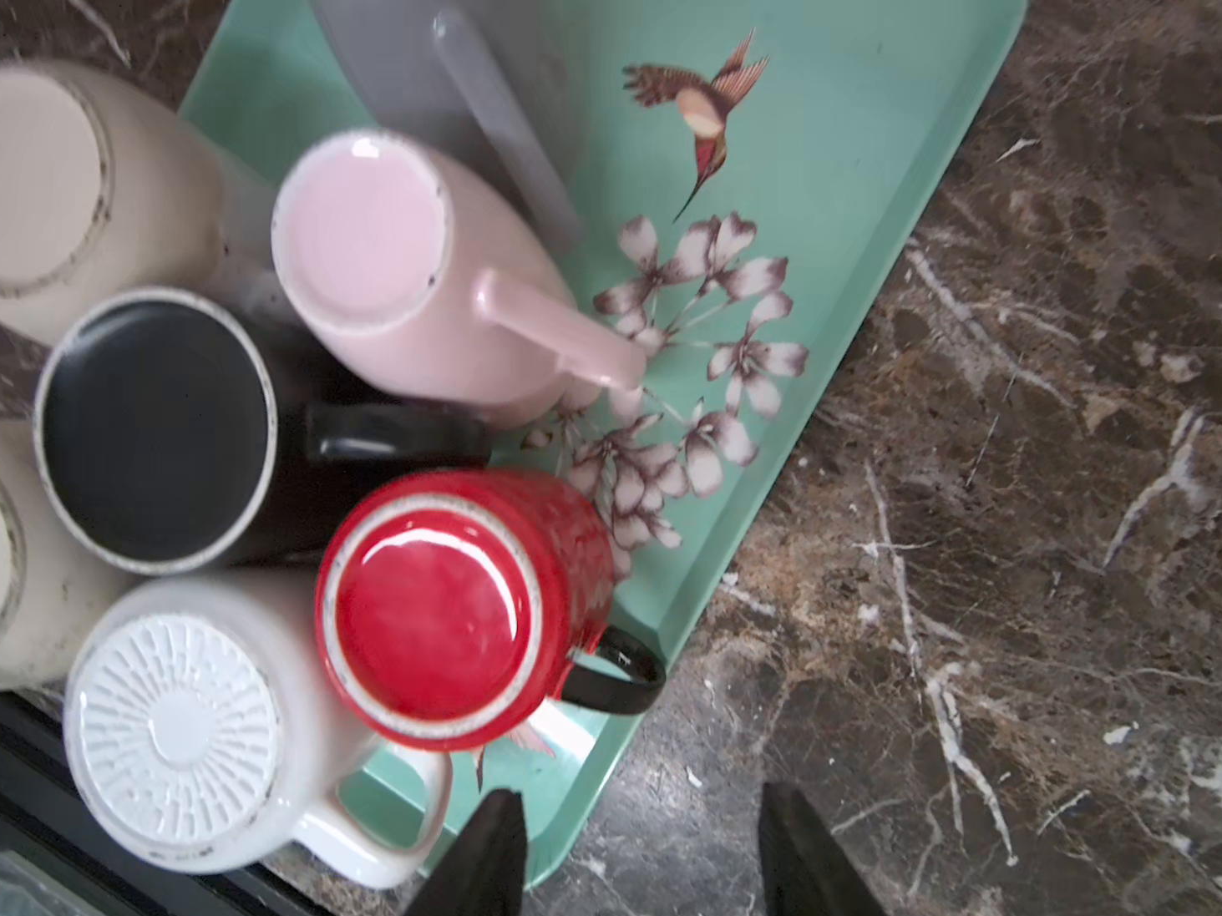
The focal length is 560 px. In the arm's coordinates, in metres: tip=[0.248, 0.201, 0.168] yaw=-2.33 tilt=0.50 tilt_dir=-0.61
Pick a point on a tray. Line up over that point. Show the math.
Tray: pixel (846, 127)
Spot straight below the gripper: (671, 635)
Error right in the picture ≈ 0.075 m
Error up in the picture ≈ 0.205 m
Picture right, in the arm's axes = (cos(yaw), sin(yaw)) = (cos(-2.33), sin(-2.33)) = (-0.688, -0.725)
Picture up, in the arm's axes = (-sin(yaw), cos(yaw)) = (0.725, -0.688)
Move = error right · picture right + error up · picture up = 0.075 · (-0.688, -0.725) + 0.205 · (0.725, -0.688) = (0.097, -0.195) m
New position = tip + move = (0.248, 0.201) + (0.097, -0.195) = (0.345, 0.006) m
Length of the move = √(0.097² + (-0.195)²) = 0.218 m
Lined up already (within 0.02 m)? 0.218 ≥ 0.02, so no
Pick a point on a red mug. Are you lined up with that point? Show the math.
Red mug: pixel (468, 572)
Spot straight below the gripper: (671, 635)
Error right in the picture ≈ -0.058 m
Error up in the picture ≈ 0.032 m
Picture right, in the arm's axes = (cos(yaw), sin(yaw)) = (cos(-2.33), sin(-2.33)) = (-0.688, -0.725)
Picture up, in the arm's axes = (-sin(yaw), cos(yaw)) = (0.725, -0.688)
Move = error right · picture right + error up · picture up = -0.058 · (-0.688, -0.725) + 0.032 · (0.725, -0.688) = (0.063, 0.020) m
New position = tip + move = (0.248, 0.201) + (0.063, 0.020) = (0.311, 0.221) m
Length of the move = √(0.063² + 0.020²) = 0.066 m
Lined up (within 0.02 m)? 0.066 ≥ 0.02, so no
